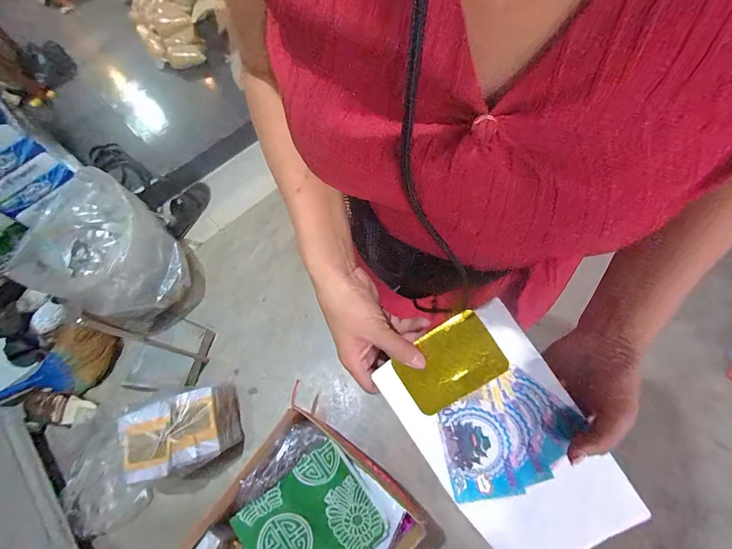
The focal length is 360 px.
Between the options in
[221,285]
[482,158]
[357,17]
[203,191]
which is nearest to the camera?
[357,17]

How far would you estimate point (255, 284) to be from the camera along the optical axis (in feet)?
4.552

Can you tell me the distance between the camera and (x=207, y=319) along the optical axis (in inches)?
52.24

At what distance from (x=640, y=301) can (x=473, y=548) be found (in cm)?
106.3

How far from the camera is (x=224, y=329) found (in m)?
1.308

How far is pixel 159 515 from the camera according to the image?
3.580 feet

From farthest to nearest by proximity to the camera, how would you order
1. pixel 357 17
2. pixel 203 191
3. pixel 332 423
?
pixel 203 191
pixel 332 423
pixel 357 17

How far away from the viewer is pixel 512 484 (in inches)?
12.67

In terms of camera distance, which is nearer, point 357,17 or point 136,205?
point 357,17

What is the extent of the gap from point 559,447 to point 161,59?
2111mm

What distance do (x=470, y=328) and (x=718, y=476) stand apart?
1253 millimetres

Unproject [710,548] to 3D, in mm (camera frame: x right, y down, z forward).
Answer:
(926, 735, 972)

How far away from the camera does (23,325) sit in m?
1.312

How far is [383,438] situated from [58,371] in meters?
1.109

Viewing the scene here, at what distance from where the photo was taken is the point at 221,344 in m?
1.287

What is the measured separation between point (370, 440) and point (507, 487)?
0.826 metres

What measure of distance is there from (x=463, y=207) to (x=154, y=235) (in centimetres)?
130.3

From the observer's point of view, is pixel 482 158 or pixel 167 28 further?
pixel 167 28

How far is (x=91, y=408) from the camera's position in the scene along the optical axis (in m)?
1.142

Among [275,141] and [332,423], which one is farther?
[332,423]

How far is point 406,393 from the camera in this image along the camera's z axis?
348 mm

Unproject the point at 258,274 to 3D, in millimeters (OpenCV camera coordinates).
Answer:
(-420, -1, 1407)

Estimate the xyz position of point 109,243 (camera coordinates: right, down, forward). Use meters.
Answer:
(-0.837, -0.101, 1.180)
